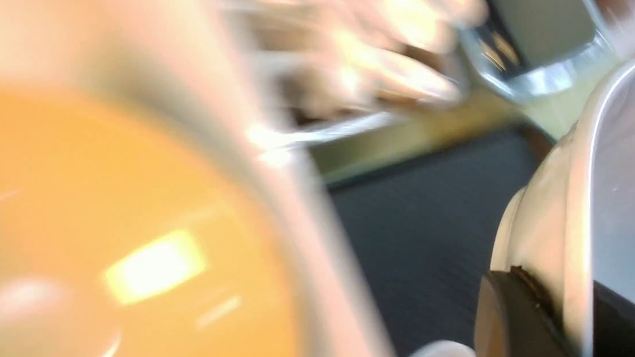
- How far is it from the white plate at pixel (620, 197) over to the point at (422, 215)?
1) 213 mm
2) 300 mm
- 2
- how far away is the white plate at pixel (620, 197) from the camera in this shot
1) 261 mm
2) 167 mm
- 2
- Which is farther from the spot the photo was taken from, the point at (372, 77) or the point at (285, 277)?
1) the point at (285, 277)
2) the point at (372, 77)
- 2
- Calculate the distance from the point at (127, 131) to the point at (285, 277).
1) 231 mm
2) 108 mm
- 2
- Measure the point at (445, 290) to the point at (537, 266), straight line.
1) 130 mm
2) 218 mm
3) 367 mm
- 3
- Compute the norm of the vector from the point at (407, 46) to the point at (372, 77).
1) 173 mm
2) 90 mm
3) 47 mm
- 3
